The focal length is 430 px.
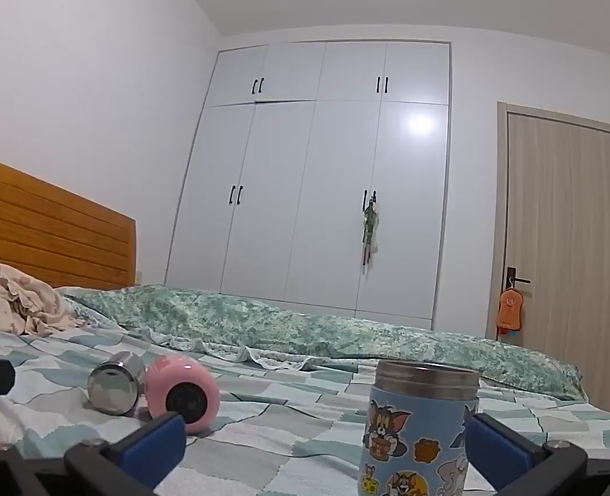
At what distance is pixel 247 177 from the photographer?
2.727 m

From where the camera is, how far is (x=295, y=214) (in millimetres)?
2570

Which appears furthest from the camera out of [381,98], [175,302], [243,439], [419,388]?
[381,98]

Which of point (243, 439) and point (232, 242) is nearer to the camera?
point (243, 439)

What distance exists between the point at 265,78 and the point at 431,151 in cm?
128.0

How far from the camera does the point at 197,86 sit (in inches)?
113.83

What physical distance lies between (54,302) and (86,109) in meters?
1.206

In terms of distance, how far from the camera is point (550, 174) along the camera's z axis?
2.196m

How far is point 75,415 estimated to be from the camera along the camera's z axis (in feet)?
1.213

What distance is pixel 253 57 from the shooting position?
2.958 metres

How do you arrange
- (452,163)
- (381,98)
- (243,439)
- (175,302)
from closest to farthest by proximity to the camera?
(243,439), (175,302), (452,163), (381,98)

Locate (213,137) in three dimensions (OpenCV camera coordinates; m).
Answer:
(-0.636, -0.781, 2.885)

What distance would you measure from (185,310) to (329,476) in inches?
45.25

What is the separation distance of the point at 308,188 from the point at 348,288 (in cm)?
66.1

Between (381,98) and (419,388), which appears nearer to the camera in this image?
(419,388)

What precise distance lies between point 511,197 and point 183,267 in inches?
80.86

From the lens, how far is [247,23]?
293.7 centimetres

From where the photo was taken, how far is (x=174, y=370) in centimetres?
42.0

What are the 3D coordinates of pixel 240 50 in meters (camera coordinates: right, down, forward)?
(-0.499, -1.518, 3.014)

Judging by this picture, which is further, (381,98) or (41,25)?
(381,98)

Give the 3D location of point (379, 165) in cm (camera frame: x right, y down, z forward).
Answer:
(43.2, -49.5, 249.1)

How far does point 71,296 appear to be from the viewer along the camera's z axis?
1379 mm

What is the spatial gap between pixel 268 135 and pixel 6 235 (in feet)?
5.766
